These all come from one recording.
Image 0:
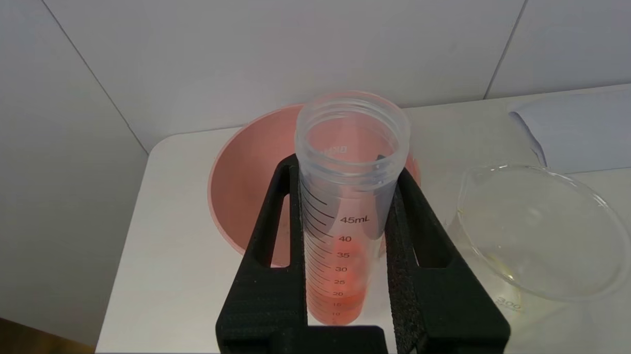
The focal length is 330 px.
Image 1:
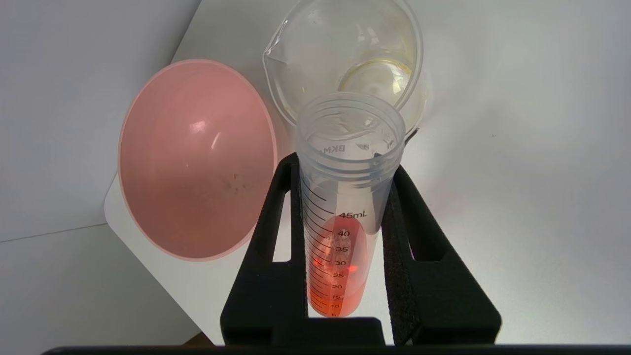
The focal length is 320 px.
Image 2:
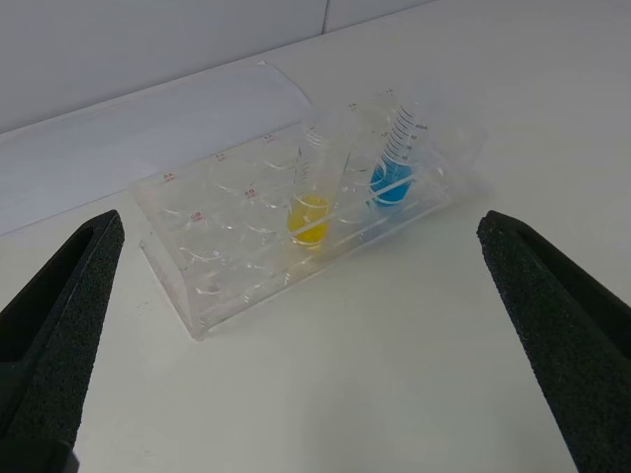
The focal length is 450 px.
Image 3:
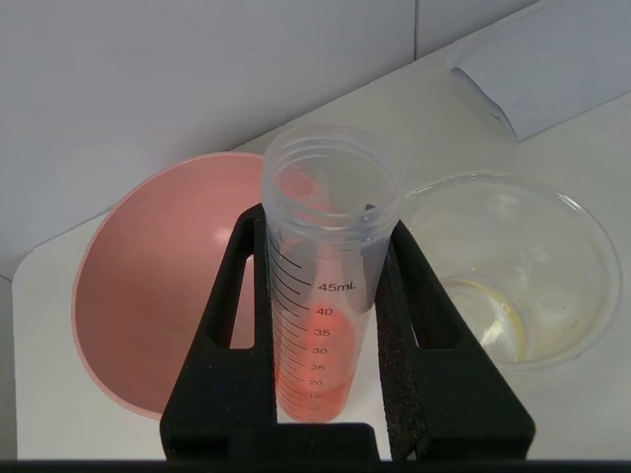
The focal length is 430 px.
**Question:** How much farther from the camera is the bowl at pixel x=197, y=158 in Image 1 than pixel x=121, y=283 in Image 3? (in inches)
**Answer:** 2.0

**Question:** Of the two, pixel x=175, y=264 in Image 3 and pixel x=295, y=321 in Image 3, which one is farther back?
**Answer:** pixel x=175, y=264 in Image 3

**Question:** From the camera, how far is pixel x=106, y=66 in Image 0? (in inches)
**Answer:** 11.5

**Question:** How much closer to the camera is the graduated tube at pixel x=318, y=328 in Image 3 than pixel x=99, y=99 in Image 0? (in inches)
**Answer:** 7.9

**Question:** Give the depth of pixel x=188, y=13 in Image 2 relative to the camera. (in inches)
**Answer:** 15.9

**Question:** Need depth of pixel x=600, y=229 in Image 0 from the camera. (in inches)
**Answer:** 7.0

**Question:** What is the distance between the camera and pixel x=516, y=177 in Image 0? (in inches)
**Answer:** 7.9

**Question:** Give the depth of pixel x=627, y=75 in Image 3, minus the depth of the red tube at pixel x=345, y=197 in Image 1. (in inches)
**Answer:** 8.5

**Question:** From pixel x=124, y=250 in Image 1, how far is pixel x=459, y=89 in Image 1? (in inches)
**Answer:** 18.1

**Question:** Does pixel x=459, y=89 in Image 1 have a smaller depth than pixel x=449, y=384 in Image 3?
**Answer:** no

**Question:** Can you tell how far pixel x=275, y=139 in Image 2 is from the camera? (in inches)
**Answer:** 12.1

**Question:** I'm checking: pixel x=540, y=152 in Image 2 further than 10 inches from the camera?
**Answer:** yes

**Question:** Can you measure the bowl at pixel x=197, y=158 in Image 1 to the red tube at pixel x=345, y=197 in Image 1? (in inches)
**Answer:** 9.3

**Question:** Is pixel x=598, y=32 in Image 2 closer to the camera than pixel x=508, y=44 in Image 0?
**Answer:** no

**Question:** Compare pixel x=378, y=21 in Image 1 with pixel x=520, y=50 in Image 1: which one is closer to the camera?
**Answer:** pixel x=378, y=21 in Image 1

